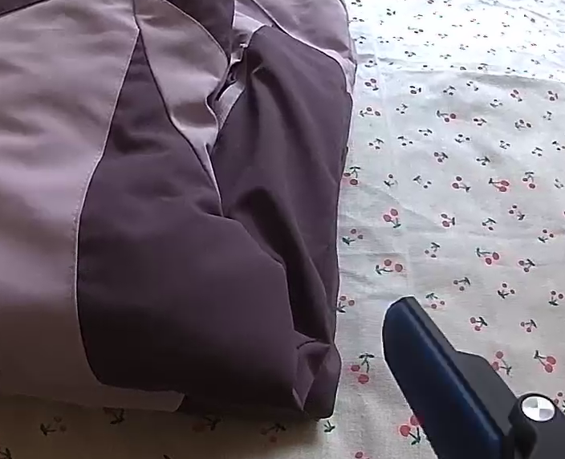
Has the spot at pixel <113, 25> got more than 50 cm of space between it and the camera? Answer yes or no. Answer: no
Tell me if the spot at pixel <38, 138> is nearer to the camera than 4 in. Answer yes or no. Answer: no
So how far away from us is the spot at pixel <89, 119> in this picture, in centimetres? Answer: roughly 19.4 cm
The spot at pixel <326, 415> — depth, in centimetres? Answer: roughly 23.2 cm
